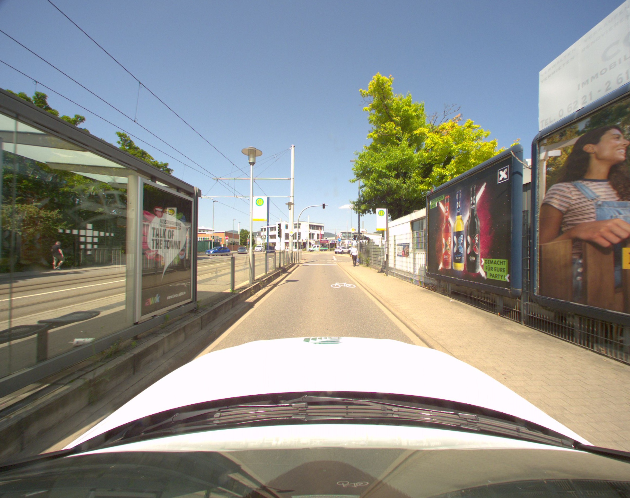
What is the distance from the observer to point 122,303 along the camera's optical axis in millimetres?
4732

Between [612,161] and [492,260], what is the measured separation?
240cm

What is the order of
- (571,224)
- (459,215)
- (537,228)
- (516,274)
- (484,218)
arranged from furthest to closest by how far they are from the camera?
(459,215)
(484,218)
(516,274)
(537,228)
(571,224)

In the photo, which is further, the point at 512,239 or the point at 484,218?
the point at 484,218

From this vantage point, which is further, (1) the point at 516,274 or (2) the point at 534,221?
(1) the point at 516,274

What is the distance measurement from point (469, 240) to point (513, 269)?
57.0 inches

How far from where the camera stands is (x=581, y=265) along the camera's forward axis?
129 inches

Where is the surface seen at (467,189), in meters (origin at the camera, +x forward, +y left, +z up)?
(5.86, -3.69, 1.43)

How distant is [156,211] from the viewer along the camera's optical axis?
11.0ft

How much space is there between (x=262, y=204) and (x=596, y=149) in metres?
10.6

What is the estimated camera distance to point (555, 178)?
3649mm

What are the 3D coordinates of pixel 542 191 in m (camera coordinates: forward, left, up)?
(3.89, -3.68, 0.92)

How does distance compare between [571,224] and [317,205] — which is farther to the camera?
[317,205]

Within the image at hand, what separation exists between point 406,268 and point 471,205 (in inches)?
194

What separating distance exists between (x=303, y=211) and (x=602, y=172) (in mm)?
24568

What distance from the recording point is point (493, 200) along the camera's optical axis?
492 centimetres

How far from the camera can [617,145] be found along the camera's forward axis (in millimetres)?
2878

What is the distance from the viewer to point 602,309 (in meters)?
2.97

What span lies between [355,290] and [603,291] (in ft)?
19.8

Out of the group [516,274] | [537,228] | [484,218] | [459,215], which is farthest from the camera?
[459,215]

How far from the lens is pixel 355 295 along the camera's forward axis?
734 cm

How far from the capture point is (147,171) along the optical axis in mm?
3182

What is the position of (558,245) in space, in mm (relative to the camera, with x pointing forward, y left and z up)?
(3599, -3649, 31)
